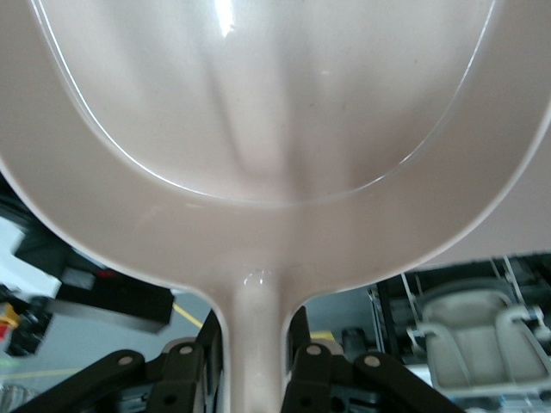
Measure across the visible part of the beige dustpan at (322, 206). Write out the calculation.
Real size ~ 17.7 cm
Opposite edges: (29, 206), (495, 206)
Apparent size = 495 - 29 = 466 px
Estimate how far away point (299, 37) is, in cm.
15.7
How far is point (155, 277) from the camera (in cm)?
13.9
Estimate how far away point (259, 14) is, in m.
0.15
